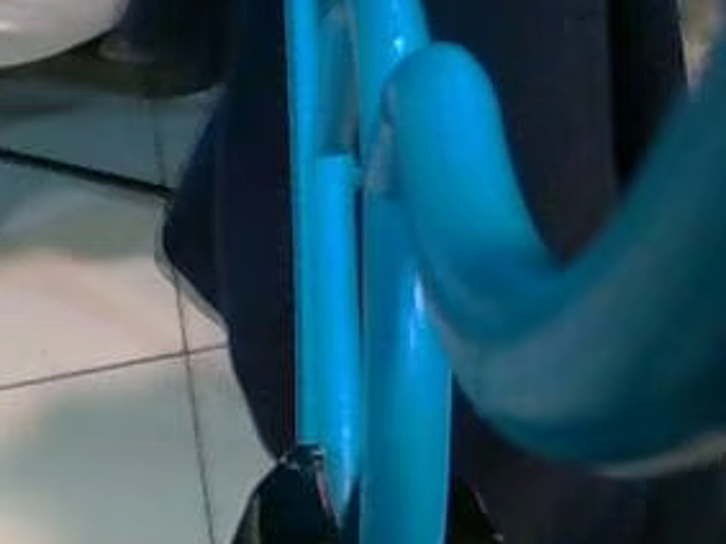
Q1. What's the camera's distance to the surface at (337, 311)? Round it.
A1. Roughly 10 cm.

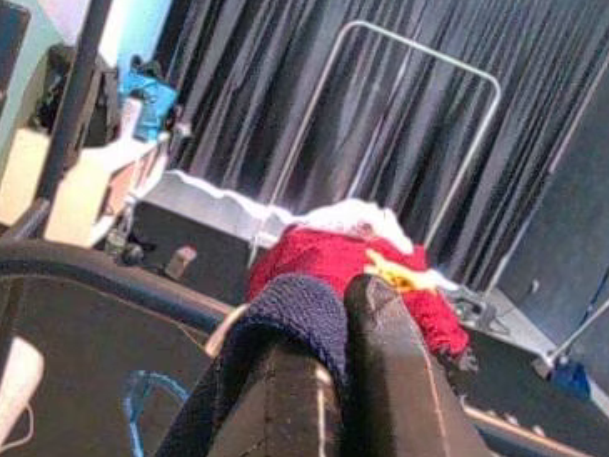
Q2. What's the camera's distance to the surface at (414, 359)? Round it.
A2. Roughly 7 cm.

